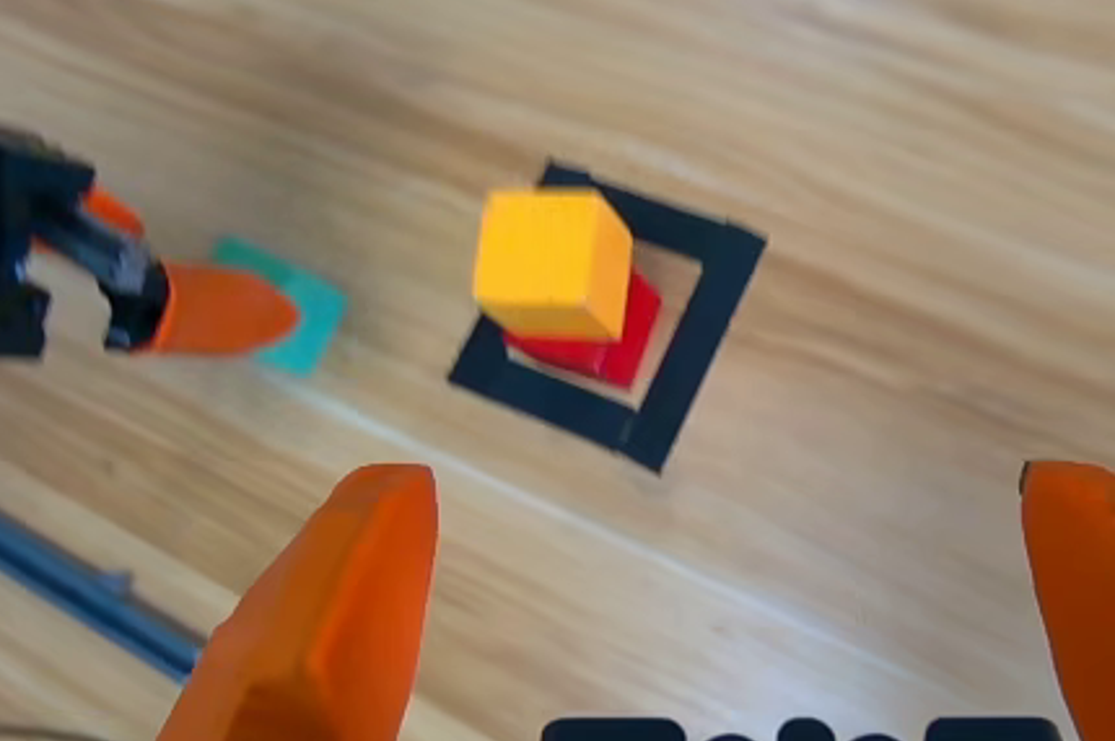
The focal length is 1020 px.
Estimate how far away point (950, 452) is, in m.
0.369
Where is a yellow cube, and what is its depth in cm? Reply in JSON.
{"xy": [553, 250], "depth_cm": 32.9}
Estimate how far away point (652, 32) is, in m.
0.426
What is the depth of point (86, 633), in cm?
44.1
